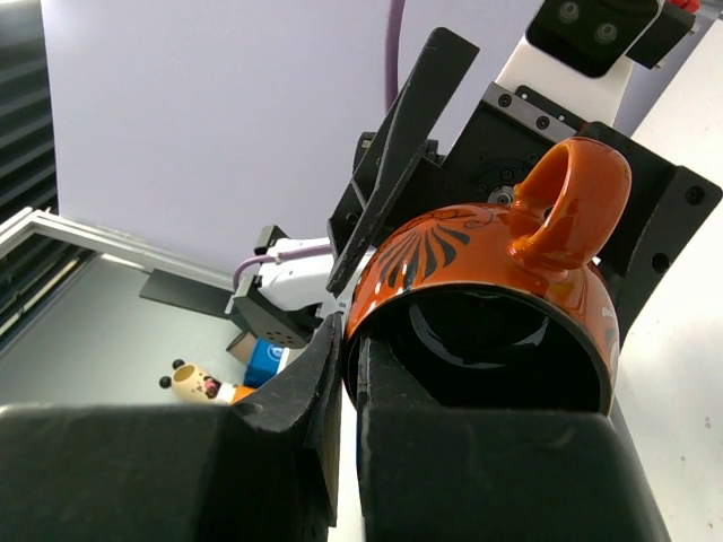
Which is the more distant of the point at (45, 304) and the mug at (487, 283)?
point at (45, 304)

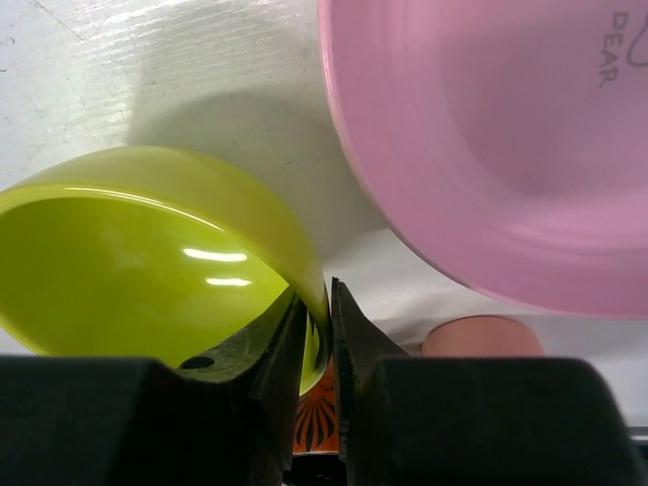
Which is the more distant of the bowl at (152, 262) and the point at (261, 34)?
bowl at (152, 262)

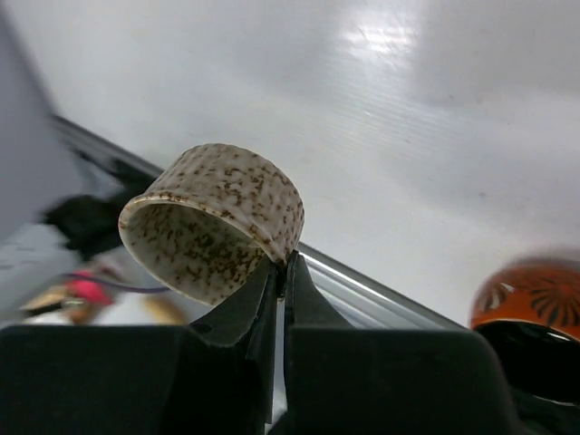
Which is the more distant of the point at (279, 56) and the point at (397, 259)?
point at (397, 259)

